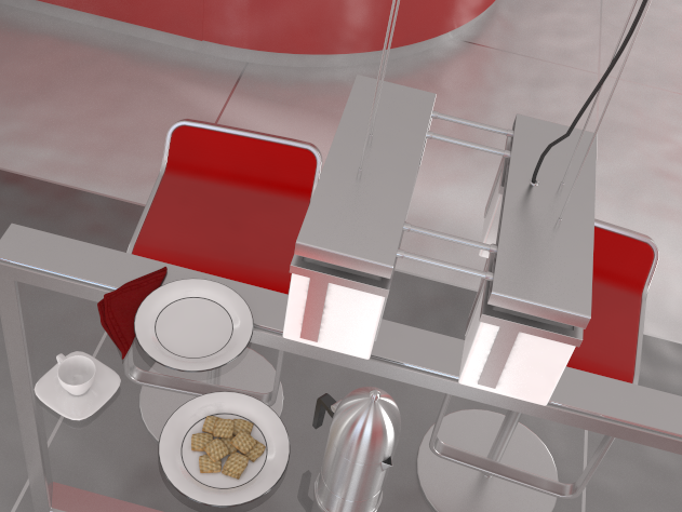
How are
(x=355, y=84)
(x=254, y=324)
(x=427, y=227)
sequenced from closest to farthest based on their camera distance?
1. (x=355, y=84)
2. (x=254, y=324)
3. (x=427, y=227)

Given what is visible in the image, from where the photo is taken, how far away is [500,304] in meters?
0.95

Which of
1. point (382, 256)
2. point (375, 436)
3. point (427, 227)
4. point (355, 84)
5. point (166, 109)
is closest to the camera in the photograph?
point (382, 256)

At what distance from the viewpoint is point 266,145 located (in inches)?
94.5

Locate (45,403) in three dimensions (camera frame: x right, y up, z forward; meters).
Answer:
(-0.49, -0.24, 1.62)

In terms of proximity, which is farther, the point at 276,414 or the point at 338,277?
the point at 276,414

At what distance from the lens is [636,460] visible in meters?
1.71

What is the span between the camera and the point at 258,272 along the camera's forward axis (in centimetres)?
224

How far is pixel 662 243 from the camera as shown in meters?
3.59

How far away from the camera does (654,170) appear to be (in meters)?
3.88

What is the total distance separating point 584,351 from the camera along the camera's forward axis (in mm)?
2209

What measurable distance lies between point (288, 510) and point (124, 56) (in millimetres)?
2779

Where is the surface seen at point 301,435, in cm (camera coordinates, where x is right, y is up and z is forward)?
(-7, -31, 166)

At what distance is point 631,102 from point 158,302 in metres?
3.00

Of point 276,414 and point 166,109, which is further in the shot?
point 166,109

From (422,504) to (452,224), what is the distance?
2.00 m

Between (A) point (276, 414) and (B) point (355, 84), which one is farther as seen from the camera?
(A) point (276, 414)

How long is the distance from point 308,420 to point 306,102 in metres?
2.38

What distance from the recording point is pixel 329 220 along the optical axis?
982 mm

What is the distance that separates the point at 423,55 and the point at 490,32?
42 cm

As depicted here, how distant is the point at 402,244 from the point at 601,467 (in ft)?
5.82

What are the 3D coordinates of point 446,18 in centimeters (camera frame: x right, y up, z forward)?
(46, 104, 412)

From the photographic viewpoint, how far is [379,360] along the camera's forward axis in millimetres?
1789
